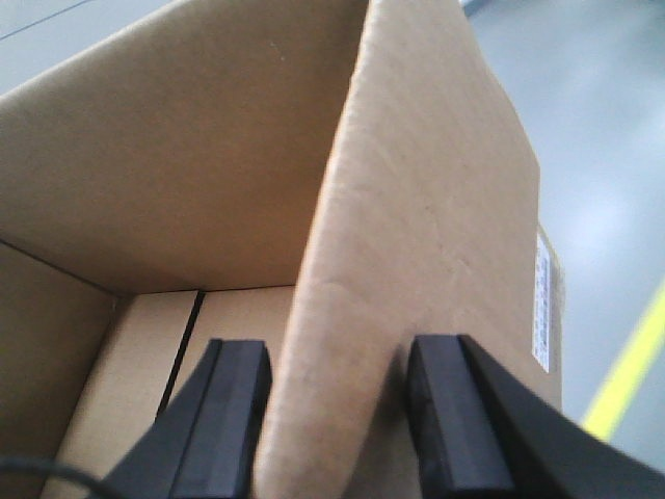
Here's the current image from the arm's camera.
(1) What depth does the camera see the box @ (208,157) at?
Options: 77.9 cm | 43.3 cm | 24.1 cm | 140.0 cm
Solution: 24.1 cm
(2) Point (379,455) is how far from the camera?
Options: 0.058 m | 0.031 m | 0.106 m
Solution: 0.106 m
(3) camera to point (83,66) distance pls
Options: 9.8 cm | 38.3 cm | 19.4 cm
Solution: 19.4 cm
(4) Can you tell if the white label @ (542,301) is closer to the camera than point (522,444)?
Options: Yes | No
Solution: No
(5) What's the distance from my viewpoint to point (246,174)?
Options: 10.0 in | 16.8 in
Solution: 10.0 in
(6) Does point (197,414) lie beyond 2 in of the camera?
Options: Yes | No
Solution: Yes
